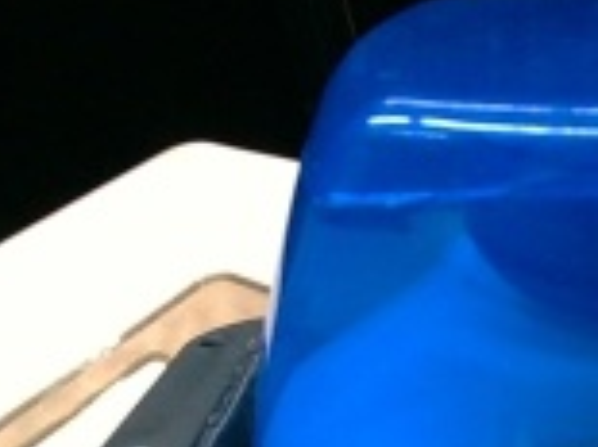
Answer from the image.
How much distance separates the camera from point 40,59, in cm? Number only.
110.1
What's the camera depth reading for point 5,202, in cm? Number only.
110.8
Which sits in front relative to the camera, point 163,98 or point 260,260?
point 260,260
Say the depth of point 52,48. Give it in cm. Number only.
110.9
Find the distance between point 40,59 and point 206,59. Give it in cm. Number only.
25.8
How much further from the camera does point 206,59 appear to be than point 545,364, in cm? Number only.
122.4
